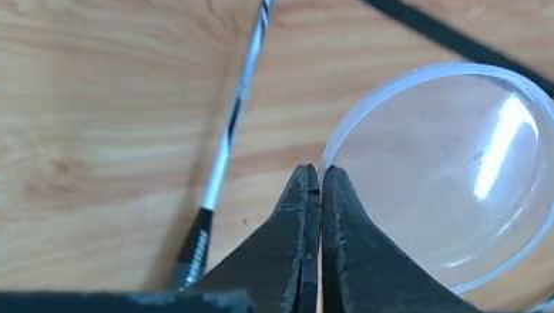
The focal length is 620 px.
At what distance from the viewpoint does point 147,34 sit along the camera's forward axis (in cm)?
36.5

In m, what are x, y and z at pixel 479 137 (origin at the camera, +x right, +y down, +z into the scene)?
(0.052, -0.005, 0.155)

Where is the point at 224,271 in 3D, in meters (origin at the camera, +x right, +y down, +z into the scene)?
(-0.007, 0.016, 0.088)

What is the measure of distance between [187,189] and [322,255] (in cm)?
28.2

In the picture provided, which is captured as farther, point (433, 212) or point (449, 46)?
point (449, 46)

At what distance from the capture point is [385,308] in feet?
0.237

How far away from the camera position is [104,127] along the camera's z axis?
0.354 metres

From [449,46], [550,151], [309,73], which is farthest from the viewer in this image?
[449,46]

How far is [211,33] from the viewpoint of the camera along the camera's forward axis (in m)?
0.381

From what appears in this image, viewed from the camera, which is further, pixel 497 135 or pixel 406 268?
pixel 497 135

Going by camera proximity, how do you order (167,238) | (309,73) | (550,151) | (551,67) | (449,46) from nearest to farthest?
(550,151), (167,238), (309,73), (449,46), (551,67)

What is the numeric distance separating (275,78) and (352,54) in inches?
2.42

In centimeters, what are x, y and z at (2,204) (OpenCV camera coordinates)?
(-14.2, 2.4, 33.3)

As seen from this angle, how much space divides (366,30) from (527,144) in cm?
28.8

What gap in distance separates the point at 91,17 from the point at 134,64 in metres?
0.035

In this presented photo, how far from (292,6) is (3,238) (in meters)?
0.219

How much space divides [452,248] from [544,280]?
0.374 metres

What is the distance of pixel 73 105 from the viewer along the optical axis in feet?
1.139

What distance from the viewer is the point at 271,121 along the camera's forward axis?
396mm

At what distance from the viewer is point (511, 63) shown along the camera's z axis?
481 mm

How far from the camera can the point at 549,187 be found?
0.156 m

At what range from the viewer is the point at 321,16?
1.353ft

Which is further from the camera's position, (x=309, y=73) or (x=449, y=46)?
(x=449, y=46)
